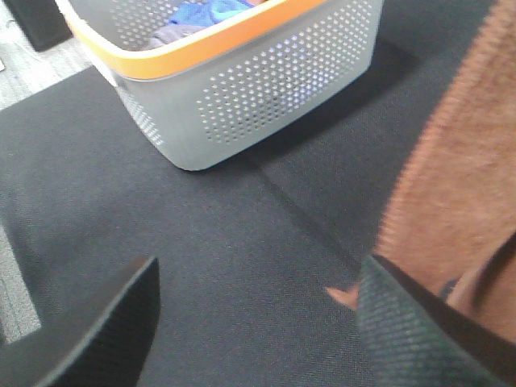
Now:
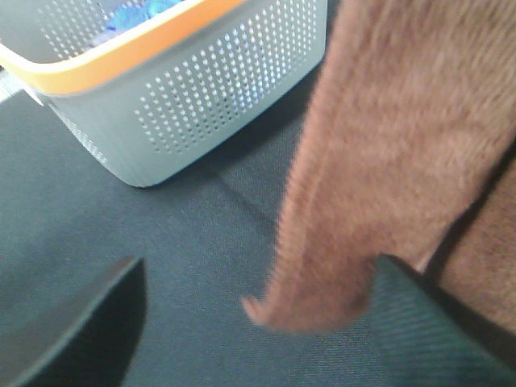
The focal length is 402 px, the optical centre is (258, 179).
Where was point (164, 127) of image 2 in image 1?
[218, 118]
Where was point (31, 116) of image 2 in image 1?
[92, 95]
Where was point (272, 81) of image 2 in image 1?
[319, 85]
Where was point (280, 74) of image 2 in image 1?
[328, 80]
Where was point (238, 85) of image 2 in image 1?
[288, 86]
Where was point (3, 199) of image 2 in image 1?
[63, 168]
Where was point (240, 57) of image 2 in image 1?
[294, 61]
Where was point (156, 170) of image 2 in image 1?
[205, 156]
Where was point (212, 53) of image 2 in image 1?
[271, 55]
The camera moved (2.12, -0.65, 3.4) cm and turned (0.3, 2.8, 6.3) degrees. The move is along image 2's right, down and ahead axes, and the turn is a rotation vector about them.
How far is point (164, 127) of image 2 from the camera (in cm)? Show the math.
Match in image 1: (218, 118)
Lens distortion: small
With the camera's turn undone = (218, 118) rotated by (-0.3, -2.8, -6.3) degrees = (192, 126)
Shift in x = 192 - 164 = 28 px
Pixels from centre = 192 - 258 = -66 px
Depth = (focal length * move right - pixels from centre * move ahead) / shift = (402 * 2.12 - (-66) * 3.4) / 28 = (852.24 - (-224.4)) / 28 = 1076.64 / 28 = 38.5 cm
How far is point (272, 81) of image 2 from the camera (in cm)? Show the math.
Match in image 1: (319, 85)
Lens distortion: small
With the camera's turn undone = (319, 85) rotated by (-0.3, -2.8, -6.3) degrees = (289, 83)
Shift in x = 289 - 272 = 17 px
Pixels from centre = 289 - 258 = 31 px
Depth = (focal length * move right - pixels from centre * move ahead) / shift = (402 * 2.12 - 31 * 3.4) / 17 = (852.24 - 105.4) / 17 = 746.84 / 17 = 43.9 cm
